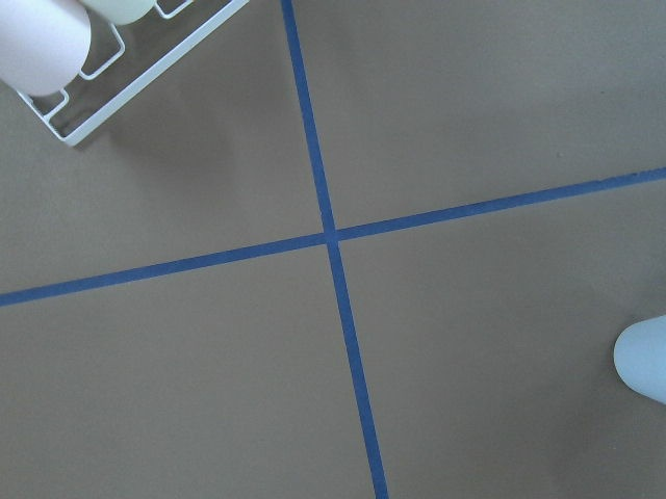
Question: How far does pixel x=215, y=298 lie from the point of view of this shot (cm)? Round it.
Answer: 40 centimeters.

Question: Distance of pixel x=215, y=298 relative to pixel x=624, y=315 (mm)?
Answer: 335 millimeters.

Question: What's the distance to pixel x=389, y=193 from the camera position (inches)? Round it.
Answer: 16 inches.

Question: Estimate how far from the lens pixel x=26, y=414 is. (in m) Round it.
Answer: 0.38 meters.

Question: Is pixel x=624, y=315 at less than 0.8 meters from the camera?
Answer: Yep.

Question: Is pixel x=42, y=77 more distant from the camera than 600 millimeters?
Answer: Nope.

